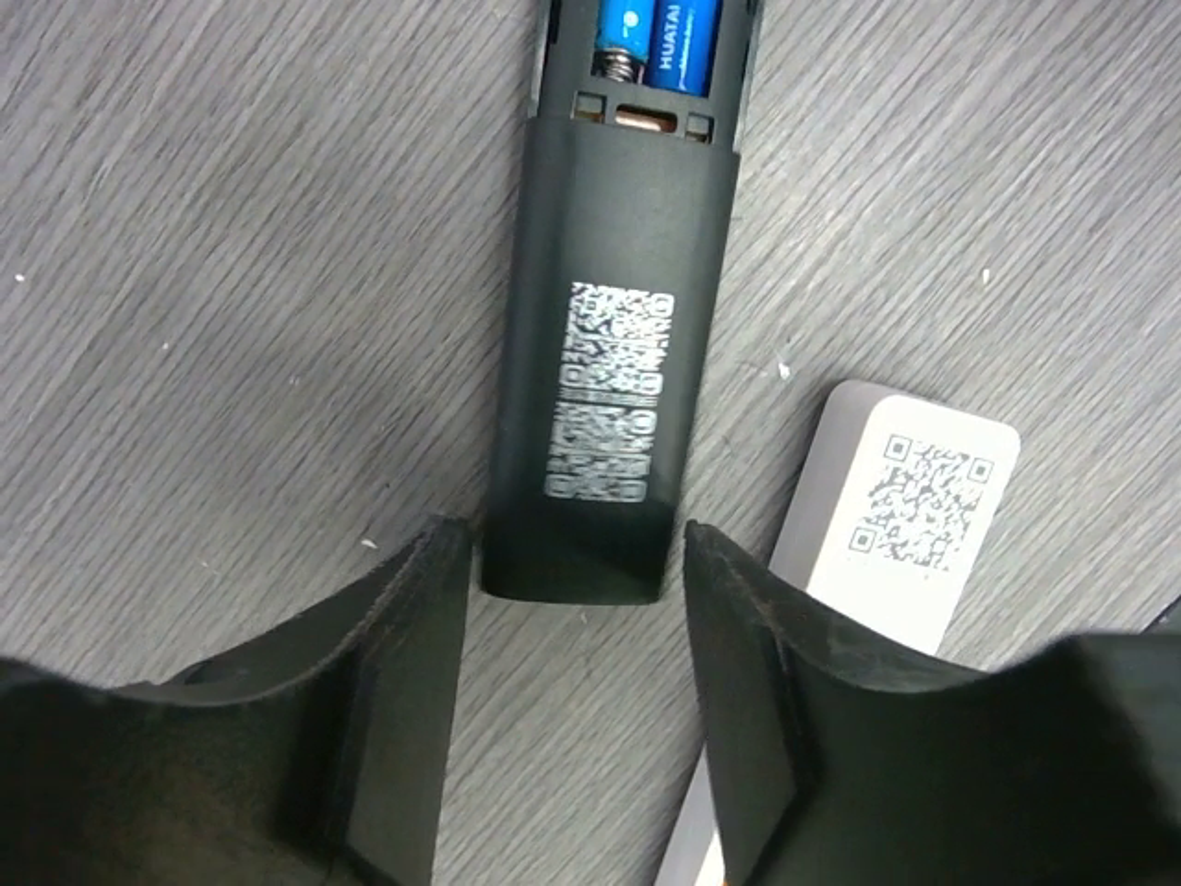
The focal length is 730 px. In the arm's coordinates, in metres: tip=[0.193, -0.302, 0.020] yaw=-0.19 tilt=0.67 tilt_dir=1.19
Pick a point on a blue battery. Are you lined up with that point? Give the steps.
Blue battery: pixel (691, 63)
Where the gripper would land if lowered vertically: (576, 535)
Error right in the picture ≈ 0.021 m
Error up in the picture ≈ 0.088 m
Picture right, in the arm's axes = (cos(yaw), sin(yaw)) = (cos(-0.19), sin(-0.19)) = (0.982, -0.189)
Picture up, in the arm's axes = (-sin(yaw), cos(yaw)) = (0.189, 0.982)
Move = error right × picture right + error up × picture up = 0.021 × (0.982, -0.189) + 0.088 × (0.189, 0.982) = (0.037, 0.082) m
Goal = tip + move = (0.193, -0.302) + (0.037, 0.082) = (0.230, -0.220) m
Length of the move = √(0.037² + 0.082²) = 0.090 m
Lined up (within 0.02 m)? 0.090 ≥ 0.02, so no
